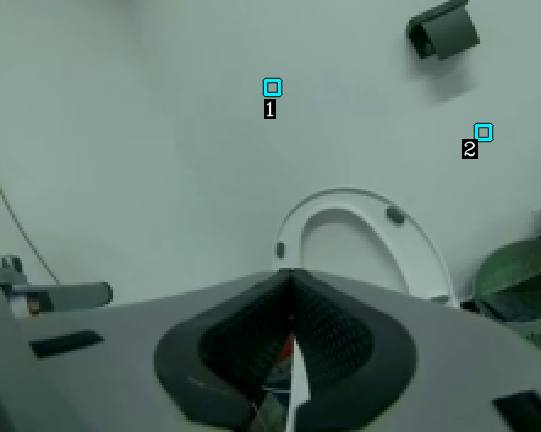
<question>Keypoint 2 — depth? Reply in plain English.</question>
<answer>Keypoint 2 has a depth from the camera of 44.1 centimetres.</answer>
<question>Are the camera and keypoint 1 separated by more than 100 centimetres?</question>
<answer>nope</answer>
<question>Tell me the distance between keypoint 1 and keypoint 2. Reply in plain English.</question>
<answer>The segment joining keypoint 1 and keypoint 2 has a length of 72.2 centimetres.</answer>
